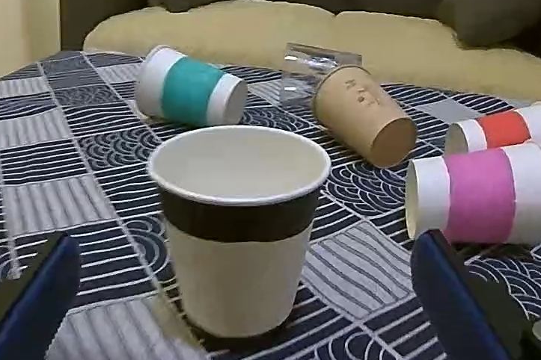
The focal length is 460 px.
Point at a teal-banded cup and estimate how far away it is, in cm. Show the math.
Pixel: (187, 90)
Endpoints: (182, 123), (200, 61)
Span in the image = sqrt((200 - 182)^2 + (123 - 61)^2) = 65 px
Real span ≈ 6.1 cm
Depth = focal length * real span / span in the image = 460 * 6.1 / 65 = 43.2 cm
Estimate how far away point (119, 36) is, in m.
1.029
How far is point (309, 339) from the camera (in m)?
0.206
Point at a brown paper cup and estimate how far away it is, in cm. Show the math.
Pixel: (353, 107)
Endpoints: (341, 141), (387, 94)
Span in the image = sqrt((387 - 341)^2 + (141 - 94)^2) = 66 px
Real span ≈ 5.8 cm
Depth = focal length * real span / span in the image = 460 * 5.8 / 66 = 40.4 cm
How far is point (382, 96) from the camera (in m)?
0.389
